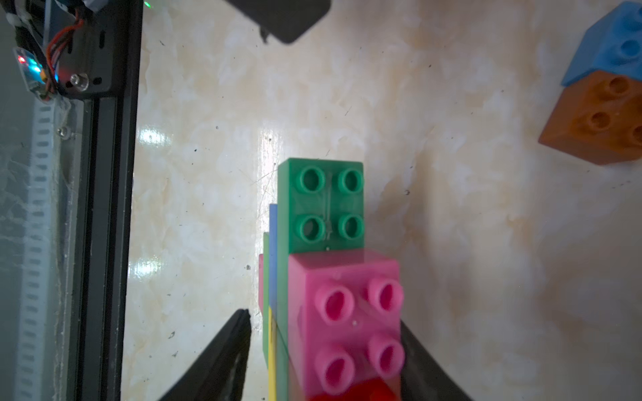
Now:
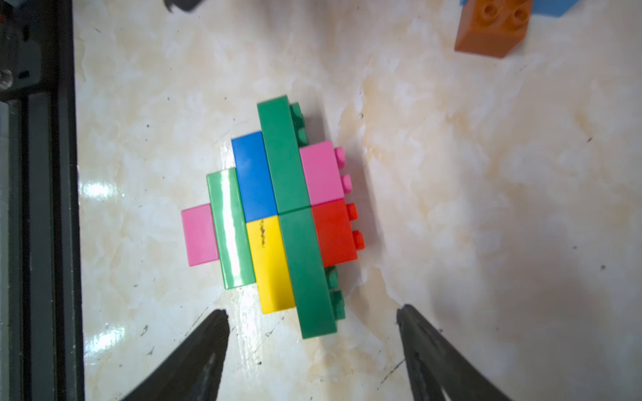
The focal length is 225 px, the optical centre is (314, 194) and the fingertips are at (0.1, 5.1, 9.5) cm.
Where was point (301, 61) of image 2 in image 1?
[353, 117]
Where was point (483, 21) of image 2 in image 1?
[586, 129]
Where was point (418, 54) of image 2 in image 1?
[490, 136]
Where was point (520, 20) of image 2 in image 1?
[636, 141]
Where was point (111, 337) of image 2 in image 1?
[145, 330]
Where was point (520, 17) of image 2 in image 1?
[637, 137]
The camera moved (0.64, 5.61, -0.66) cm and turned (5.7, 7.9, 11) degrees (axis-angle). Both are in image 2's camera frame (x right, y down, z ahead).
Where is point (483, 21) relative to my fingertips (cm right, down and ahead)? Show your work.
Same point in image 1: (586, 129)
Lens distortion: small, but non-square pixels can throw off triangulation
Depth by eye ≈ 13.3 cm
Right of the camera ≈ 10.0 cm
Down from the camera ≈ -9.6 cm
From the fingertips = (right, down, depth) - fingertips = (10.0, -9.6, 13.3) - (0.1, 5.1, 9.5) = (9.9, -14.7, 3.8) cm
Between the fingers? no
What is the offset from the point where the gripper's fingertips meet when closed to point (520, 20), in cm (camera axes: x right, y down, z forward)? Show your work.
Same point in image 1: (636, 141)
Lens distortion: small, but non-square pixels can throw off triangulation
Depth by eye ≈ 13.1 cm
Right of the camera ≈ 12.0 cm
Down from the camera ≈ -9.5 cm
From the fingertips = (right, down, depth) - fingertips = (12.0, -9.5, 13.1) - (0.1, 5.1, 9.5) = (11.9, -14.6, 3.6) cm
Between the fingers? no
